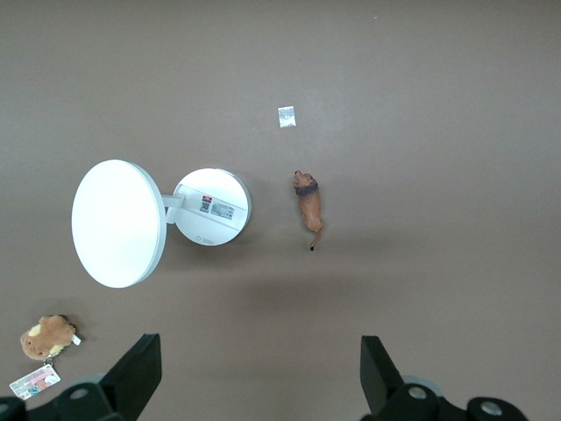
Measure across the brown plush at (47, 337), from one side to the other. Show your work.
Actual size ≈ 5.8 cm
Edges: (36, 325), (60, 352)
Apparent size = √((60 − 36)² + (352 − 325)²) = 36 px
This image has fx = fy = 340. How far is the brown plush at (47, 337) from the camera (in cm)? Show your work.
Distance = focal length × actual size ÷ apparent size = 340 × 5.8 ÷ 36 = 54.8 cm
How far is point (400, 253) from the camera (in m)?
0.539
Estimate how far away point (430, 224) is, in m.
0.531
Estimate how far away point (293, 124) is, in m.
0.523
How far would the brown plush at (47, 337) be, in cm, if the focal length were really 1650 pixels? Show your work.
Distance = focal length × actual size ÷ apparent size = 1650 × 5.8 ÷ 36 = 265.8 cm
